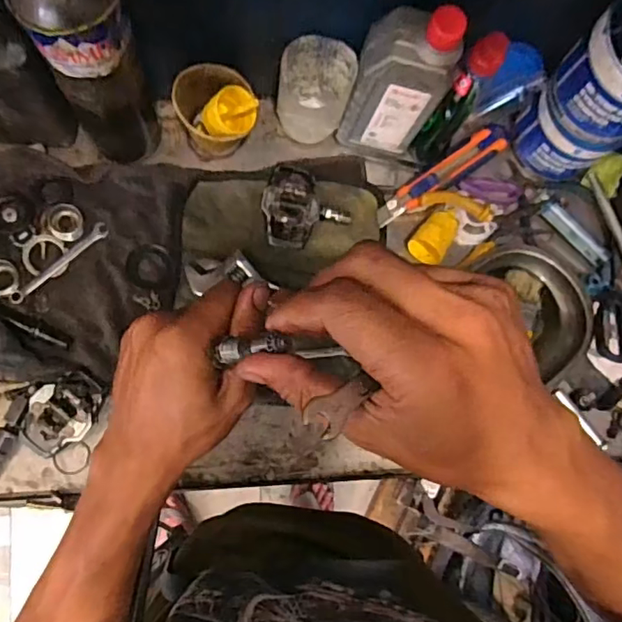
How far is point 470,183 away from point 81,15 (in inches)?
17.24

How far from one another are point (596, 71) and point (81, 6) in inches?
16.82

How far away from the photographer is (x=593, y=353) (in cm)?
63.2

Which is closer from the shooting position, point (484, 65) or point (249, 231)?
point (484, 65)

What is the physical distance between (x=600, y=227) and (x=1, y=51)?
0.624m

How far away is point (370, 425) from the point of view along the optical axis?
239 millimetres

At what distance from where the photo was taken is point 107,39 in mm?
415

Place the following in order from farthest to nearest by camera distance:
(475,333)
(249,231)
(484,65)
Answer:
(249,231) > (484,65) > (475,333)

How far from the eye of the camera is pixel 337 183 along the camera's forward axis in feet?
2.072

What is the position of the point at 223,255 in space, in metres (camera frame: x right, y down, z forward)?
(-0.094, -0.056, 0.596)

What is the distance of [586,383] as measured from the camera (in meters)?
0.634

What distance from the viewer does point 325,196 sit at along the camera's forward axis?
622mm

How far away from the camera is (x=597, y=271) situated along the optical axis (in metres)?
0.655

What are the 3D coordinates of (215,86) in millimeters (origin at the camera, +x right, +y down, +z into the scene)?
(-88, -200, 525)

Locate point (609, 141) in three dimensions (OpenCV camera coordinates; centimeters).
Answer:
(29.7, -16.5, 59.3)

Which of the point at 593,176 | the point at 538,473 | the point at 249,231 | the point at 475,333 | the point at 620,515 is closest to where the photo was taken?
the point at 475,333

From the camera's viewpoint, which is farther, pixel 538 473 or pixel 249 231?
pixel 249 231

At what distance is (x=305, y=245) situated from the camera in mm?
605

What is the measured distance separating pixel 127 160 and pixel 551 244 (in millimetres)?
484

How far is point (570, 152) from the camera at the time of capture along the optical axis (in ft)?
1.987

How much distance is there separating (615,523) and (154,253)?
482 millimetres

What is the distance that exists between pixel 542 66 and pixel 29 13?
0.473 meters

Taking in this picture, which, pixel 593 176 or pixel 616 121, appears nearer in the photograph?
pixel 616 121
